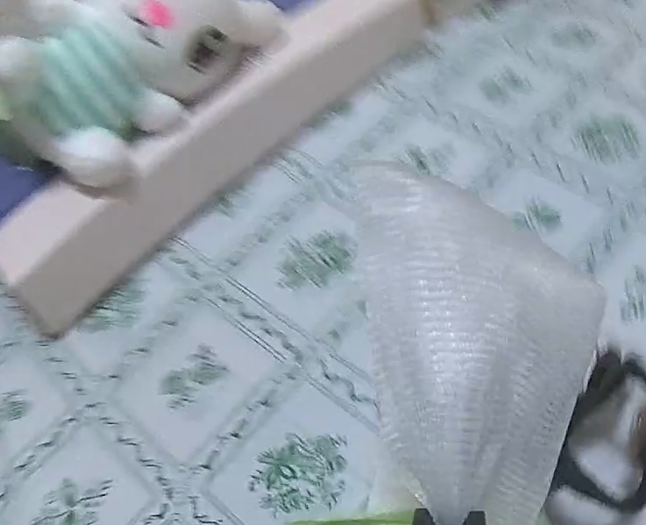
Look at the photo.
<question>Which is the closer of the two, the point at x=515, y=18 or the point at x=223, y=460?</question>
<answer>the point at x=223, y=460</answer>
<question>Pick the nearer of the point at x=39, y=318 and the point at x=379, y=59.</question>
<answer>the point at x=39, y=318</answer>
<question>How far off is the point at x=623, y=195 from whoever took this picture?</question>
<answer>375 mm</answer>
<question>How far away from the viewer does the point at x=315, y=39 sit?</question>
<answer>435 mm</answer>
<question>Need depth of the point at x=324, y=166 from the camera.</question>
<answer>432 mm</answer>
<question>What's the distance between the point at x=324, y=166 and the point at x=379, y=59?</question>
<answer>103 mm</answer>
